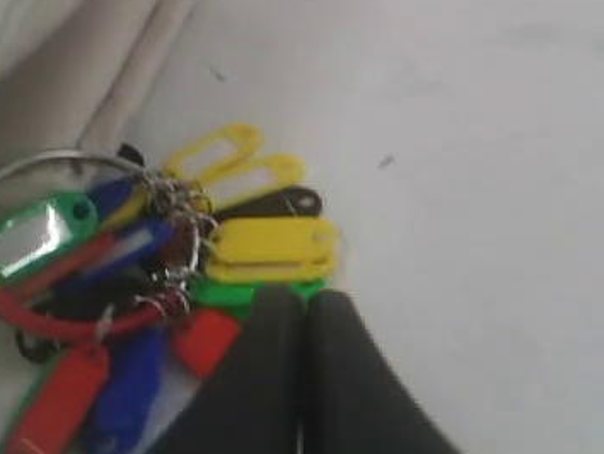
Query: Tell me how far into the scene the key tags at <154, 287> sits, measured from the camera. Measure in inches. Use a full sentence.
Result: The camera sees the key tags at <154, 287> at a depth of 12.1 in.
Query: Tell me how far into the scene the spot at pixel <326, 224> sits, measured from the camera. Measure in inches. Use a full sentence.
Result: The camera sees the spot at pixel <326, 224> at a depth of 12.7 in.
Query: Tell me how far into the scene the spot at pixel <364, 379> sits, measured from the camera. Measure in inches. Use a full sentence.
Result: The camera sees the spot at pixel <364, 379> at a depth of 3.7 in.
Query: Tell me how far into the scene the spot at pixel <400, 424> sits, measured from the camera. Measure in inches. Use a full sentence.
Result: The camera sees the spot at pixel <400, 424> at a depth of 3.4 in.
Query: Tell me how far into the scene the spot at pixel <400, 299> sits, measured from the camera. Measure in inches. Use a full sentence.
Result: The camera sees the spot at pixel <400, 299> at a depth of 12.0 in.
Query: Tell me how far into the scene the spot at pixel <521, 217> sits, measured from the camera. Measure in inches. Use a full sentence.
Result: The camera sees the spot at pixel <521, 217> at a depth of 12.7 in.
